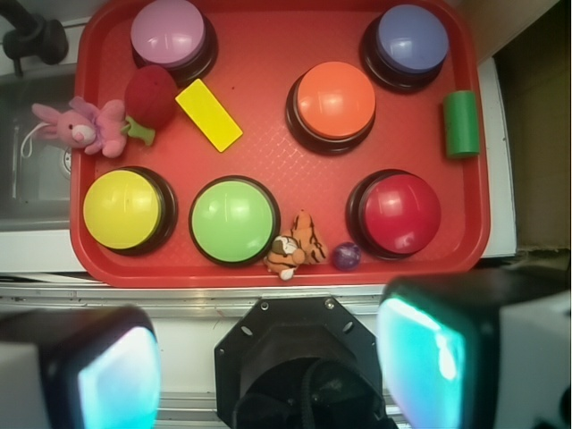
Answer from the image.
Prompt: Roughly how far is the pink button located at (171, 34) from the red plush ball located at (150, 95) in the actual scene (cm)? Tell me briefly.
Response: I'd say 6.2 cm.

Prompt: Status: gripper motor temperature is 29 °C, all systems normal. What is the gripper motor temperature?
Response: The gripper motor temperature is 29 °C.

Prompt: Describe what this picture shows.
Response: A red tray seen from above holds six colourful dome buttons, some small toys and a few other small objects, with parts of a gripper in the foreground.

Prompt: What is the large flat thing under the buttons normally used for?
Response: Carrying or holding items

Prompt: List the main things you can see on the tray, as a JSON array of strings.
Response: ["mauve button", "blue button", "orange button", "yellow button", "green button", "red button", "pink plush rabbit", "red plush object with green stem", "yellow block", "green cylinder", "tiger toy", "small purple ball"]

